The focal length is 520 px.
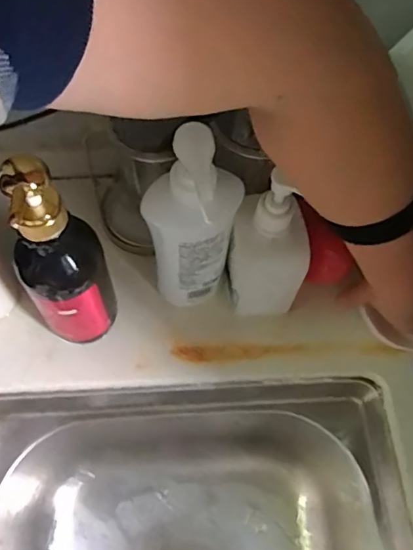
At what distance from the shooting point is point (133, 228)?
548 mm

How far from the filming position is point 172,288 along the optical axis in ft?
1.66

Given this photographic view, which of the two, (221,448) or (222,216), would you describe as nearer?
(222,216)

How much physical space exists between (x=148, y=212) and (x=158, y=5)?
21.8cm

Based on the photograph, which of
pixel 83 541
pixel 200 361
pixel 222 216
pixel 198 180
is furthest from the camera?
pixel 83 541

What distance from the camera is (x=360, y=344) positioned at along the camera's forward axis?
535 millimetres

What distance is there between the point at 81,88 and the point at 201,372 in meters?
0.36

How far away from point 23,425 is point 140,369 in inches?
5.45

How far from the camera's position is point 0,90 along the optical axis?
0.17 m

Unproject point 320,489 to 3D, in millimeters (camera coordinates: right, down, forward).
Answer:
(127, 237, 626)

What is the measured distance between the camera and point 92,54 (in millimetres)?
183

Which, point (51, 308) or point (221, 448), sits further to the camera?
point (221, 448)

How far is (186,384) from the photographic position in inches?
20.33

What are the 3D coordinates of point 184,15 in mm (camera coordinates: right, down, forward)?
(-9, -101, 188)

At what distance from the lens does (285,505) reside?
66.3 cm

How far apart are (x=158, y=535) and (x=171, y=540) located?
0.054 ft

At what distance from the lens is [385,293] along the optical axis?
408 mm

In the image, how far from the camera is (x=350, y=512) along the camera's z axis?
1.850ft

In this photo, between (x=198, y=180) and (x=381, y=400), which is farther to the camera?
(x=381, y=400)

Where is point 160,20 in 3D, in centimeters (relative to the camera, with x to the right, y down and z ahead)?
(-1.8, -9.7, 18.4)

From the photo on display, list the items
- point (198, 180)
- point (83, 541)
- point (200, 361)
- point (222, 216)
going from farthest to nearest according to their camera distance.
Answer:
point (83, 541) → point (200, 361) → point (222, 216) → point (198, 180)

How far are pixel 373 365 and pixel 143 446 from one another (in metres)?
0.29

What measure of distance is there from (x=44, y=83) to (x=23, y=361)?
14.83 inches
